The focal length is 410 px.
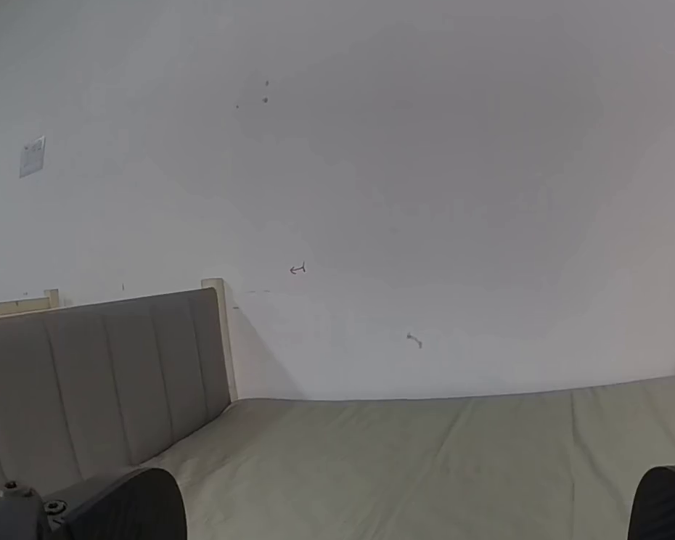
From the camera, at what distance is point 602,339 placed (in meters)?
0.985

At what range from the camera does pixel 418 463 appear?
2.392 ft

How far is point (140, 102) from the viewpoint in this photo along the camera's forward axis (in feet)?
4.607

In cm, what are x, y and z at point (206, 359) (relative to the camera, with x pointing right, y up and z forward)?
(-38.2, -25.4, 114.3)

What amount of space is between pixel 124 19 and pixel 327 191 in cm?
127.8

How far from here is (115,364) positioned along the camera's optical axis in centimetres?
80.5

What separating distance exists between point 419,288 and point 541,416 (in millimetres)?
479

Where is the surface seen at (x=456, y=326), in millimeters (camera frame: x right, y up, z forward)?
(328, -160, 1105)

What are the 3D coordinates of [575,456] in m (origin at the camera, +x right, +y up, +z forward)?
(0.428, -0.354, 0.623)

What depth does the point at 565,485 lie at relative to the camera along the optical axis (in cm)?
54.2

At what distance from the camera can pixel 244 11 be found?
50.13 inches

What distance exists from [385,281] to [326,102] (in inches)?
22.49

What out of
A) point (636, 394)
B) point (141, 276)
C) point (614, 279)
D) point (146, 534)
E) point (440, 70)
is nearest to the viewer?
point (146, 534)

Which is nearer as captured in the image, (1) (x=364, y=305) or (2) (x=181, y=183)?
(1) (x=364, y=305)

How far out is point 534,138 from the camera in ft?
3.352

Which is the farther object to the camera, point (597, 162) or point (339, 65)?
point (339, 65)

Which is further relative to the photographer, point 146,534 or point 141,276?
point 141,276

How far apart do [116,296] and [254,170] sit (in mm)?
732

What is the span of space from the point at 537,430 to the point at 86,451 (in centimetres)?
94.0

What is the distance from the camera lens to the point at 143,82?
140.2 cm

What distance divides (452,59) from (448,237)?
21.06 inches

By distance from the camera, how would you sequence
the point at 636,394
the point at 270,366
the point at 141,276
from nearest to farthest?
the point at 636,394
the point at 270,366
the point at 141,276

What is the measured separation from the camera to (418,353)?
1.138 metres
